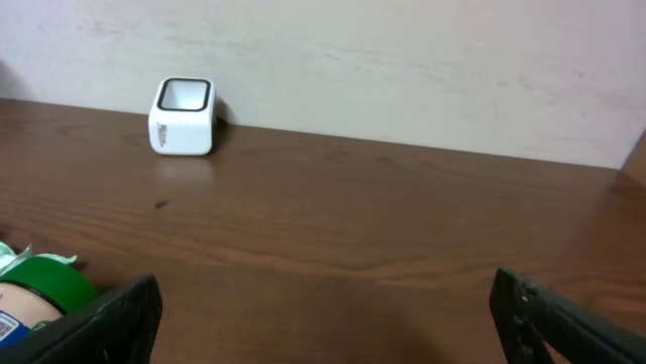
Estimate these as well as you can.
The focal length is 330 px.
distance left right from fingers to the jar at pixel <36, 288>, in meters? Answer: Maybe 0.178 m to the left.
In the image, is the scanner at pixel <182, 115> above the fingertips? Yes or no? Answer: Yes.
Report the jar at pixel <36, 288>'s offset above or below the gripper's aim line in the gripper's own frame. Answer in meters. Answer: For the arm to point straight at the jar at pixel <36, 288>, its up/down shift in the gripper's frame is 0.075 m down.
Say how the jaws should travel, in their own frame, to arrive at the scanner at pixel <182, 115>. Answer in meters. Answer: Shift 0.196 m to the left, 0.036 m down and 0.381 m forward.
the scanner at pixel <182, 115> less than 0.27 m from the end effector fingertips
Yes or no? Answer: no
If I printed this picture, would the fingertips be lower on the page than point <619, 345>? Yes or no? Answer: No.
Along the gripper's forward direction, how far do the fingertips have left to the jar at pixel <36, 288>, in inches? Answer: Roughly 3.3 in.
